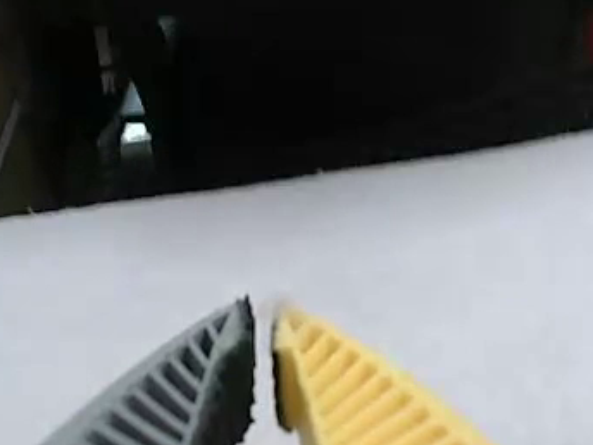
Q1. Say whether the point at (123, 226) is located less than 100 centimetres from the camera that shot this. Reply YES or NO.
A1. YES.

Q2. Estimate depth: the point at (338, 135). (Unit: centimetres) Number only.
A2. 70.9

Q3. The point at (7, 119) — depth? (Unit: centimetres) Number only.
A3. 188.6

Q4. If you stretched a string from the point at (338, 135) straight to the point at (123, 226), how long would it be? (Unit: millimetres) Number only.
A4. 301

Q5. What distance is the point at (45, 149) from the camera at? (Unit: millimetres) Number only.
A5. 2024

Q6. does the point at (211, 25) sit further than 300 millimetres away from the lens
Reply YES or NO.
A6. YES.

